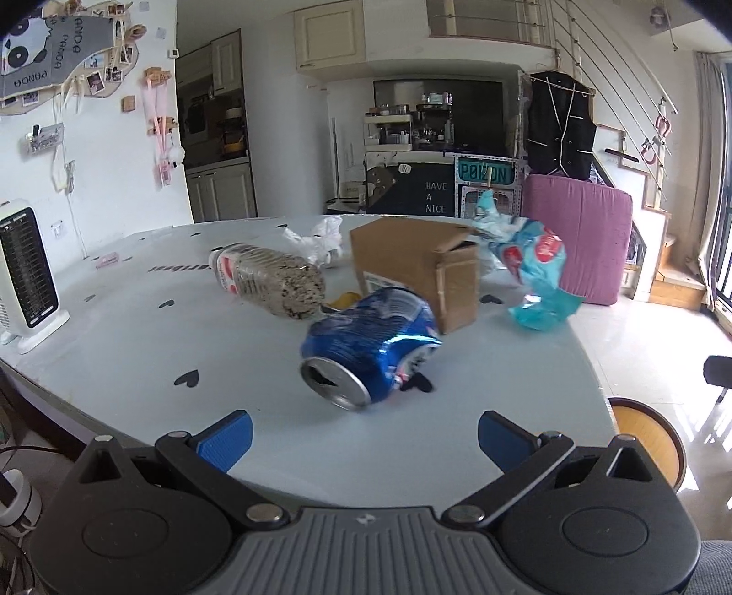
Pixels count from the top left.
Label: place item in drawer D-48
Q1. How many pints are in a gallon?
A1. 8 pints

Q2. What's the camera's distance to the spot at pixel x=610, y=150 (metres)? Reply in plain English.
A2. The range from the camera to the spot at pixel x=610, y=150 is 1.477 m.

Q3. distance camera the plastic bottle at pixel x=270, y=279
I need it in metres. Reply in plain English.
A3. Measured from the camera, the plastic bottle at pixel x=270, y=279 is 0.330 m away.

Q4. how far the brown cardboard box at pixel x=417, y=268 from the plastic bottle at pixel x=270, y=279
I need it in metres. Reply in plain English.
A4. Measured in 3D, the distance from the brown cardboard box at pixel x=417, y=268 to the plastic bottle at pixel x=270, y=279 is 0.145 m.

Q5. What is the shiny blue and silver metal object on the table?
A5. A crushed drink can

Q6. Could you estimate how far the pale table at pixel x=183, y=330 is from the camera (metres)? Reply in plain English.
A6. The depth of the pale table at pixel x=183, y=330 is 0.354 m.

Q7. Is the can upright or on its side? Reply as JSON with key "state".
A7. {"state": "on its side"}

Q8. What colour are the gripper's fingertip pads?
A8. The gripper's fingertip pads are blue.

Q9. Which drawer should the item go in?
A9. Drawer D-48

